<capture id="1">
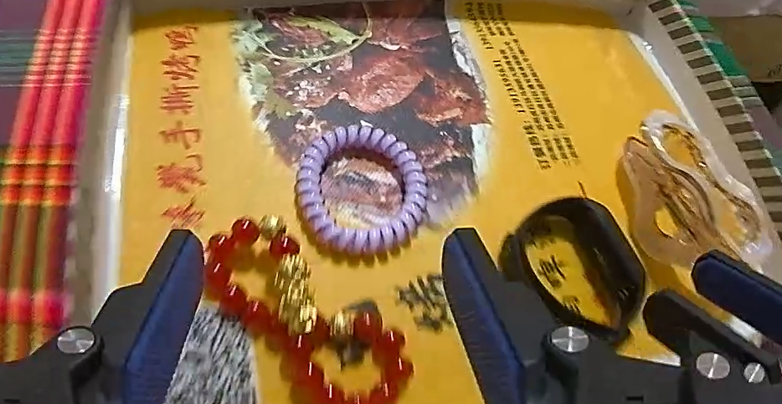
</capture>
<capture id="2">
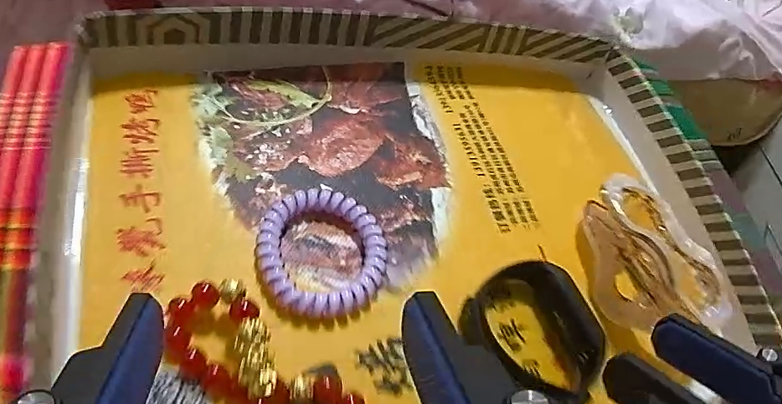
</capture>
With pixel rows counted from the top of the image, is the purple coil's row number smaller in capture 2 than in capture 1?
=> No
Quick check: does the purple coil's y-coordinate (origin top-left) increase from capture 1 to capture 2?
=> Yes
